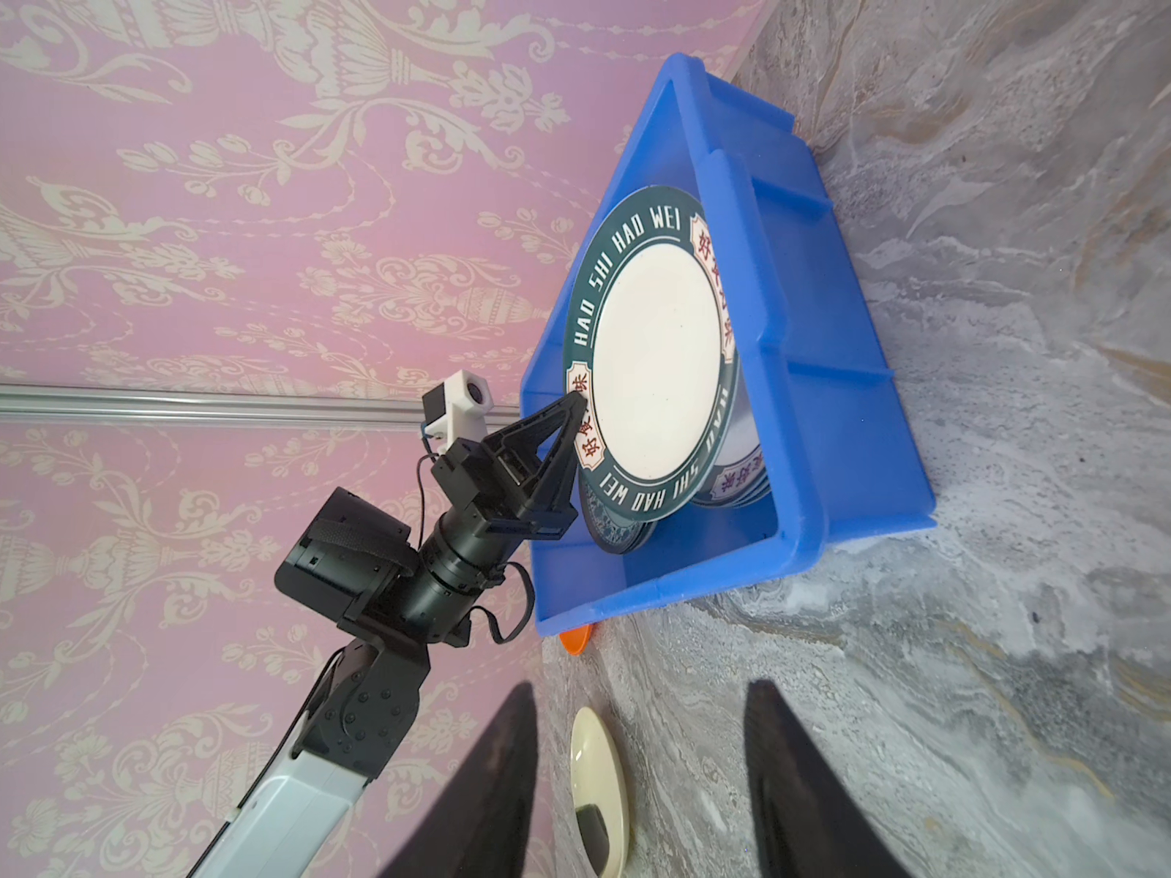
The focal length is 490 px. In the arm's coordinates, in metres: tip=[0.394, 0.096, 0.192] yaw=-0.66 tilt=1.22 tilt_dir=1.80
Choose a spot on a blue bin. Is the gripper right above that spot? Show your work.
Blue bin: at (715, 144)
Spot straight below the gripper: (1098, 619)
Offset right in the picture ≈ -0.074 m
Offset up in the picture ≈ 0.190 m
Picture right, in the arm's axes = (cos(yaw), sin(yaw)) = (cos(-0.66), sin(-0.66)) = (0.790, -0.613)
Picture up, in the arm's axes = (-sin(yaw), cos(yaw)) = (0.613, 0.790)
Move = offset right × picture right + offset up × picture up = -0.074 × (0.790, -0.613) + 0.190 × (0.613, 0.790) = (0.058, 0.195) m
Goal = tip + move = (0.394, 0.096) + (0.058, 0.195) = (0.452, 0.291) m
Distance to move = √(0.058² + 0.195²) = 0.203 m
Lined up (within 0.02 m)? 0.203 ≥ 0.02, so no
